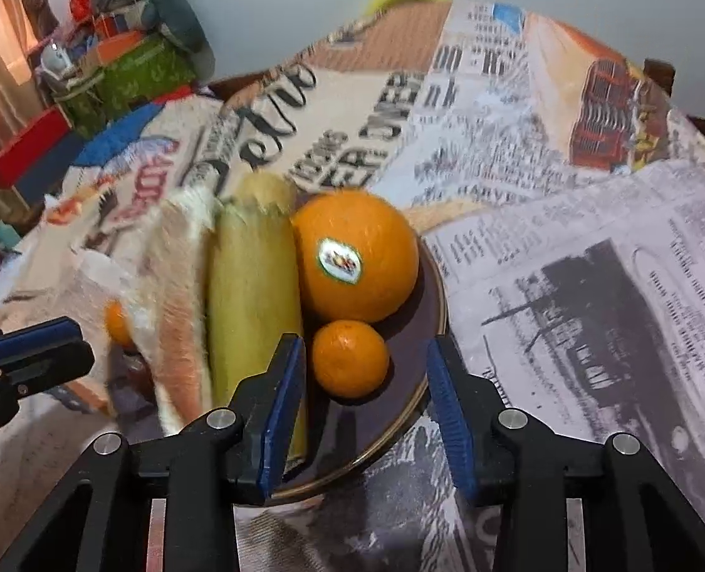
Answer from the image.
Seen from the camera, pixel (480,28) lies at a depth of 40.9 cm.
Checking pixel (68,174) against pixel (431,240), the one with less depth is pixel (431,240).
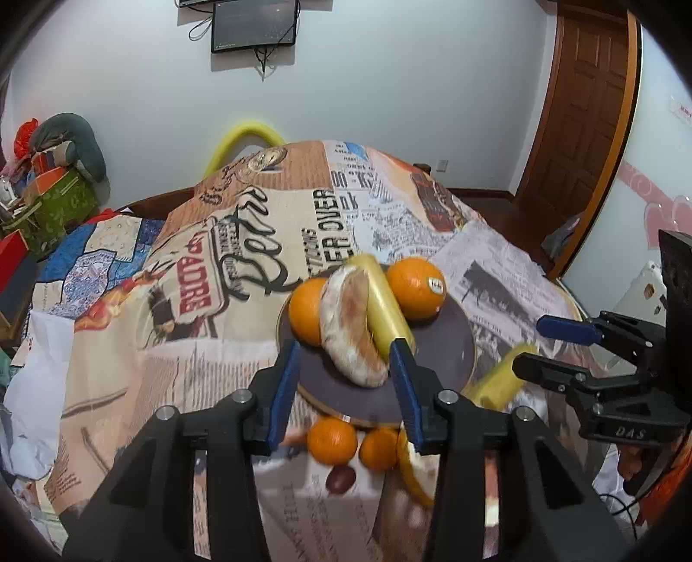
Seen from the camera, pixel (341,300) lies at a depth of 20.0 cm.
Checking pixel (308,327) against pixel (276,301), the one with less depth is pixel (308,327).
